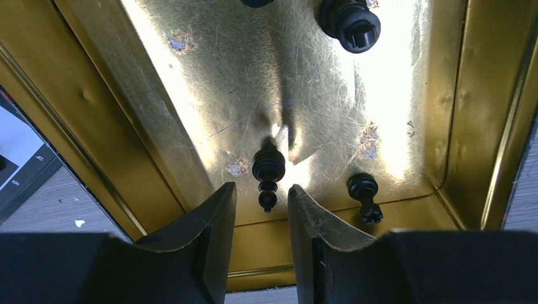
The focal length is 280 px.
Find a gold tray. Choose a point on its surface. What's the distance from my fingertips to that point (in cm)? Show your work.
Where the fingertips would meet: pixel (260, 188), depth ≈ 14.9 cm
Gold tray: pixel (155, 83), depth ≈ 13.8 cm
Forward = object depth - fingertip depth = 13.8 - 14.9 = -1.1 cm
Right of the fingertips ≈ -5.3 cm
Down from the fingertips ≈ -5.4 cm
Straight-line distance = √(forward² + right² + down²) = √((-1.1)² + (-5.3)² + (-5.4)²) = 7.6 cm
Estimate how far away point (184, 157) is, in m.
0.165
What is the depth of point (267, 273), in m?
0.158
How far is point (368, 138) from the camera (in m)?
0.151
